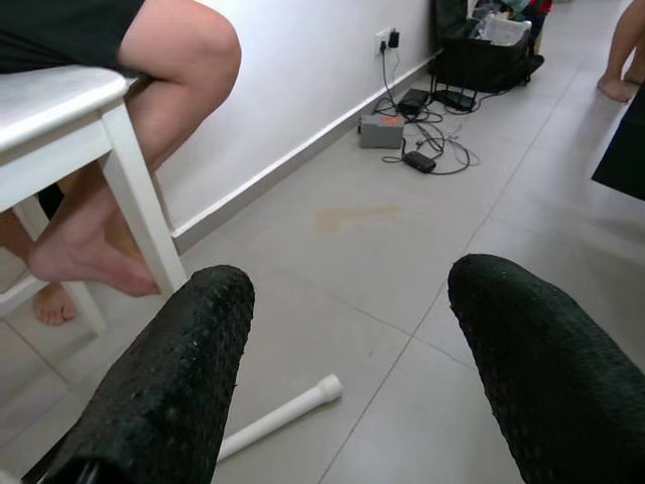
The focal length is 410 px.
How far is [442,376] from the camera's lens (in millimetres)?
885

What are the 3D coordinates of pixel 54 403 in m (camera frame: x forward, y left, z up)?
(0.846, 0.553, -0.342)

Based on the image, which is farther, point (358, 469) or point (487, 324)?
point (358, 469)

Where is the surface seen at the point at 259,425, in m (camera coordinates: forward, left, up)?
(0.788, 0.124, -0.359)

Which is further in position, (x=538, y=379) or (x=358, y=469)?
(x=358, y=469)

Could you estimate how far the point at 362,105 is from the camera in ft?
5.567

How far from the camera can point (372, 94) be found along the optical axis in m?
1.750

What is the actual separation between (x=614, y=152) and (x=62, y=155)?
4.226 ft

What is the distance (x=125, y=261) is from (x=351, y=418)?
52.1cm

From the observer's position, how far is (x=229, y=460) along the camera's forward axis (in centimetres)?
76.6

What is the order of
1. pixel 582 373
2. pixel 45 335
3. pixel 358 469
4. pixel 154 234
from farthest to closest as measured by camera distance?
pixel 45 335 → pixel 358 469 → pixel 154 234 → pixel 582 373

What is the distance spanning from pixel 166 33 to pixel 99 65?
85 millimetres

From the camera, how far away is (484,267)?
93 mm

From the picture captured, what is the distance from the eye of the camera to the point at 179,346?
65 mm

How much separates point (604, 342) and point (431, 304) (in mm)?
1000

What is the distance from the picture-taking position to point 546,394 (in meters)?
0.065

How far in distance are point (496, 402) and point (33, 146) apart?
1.405ft

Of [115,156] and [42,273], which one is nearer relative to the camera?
[115,156]

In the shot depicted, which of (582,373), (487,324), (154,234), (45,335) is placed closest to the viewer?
(582,373)

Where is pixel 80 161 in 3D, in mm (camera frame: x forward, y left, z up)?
(420, 248, 77)

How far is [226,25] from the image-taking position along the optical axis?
0.527m

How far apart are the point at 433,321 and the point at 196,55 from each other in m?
0.767

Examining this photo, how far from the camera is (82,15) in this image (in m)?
0.433
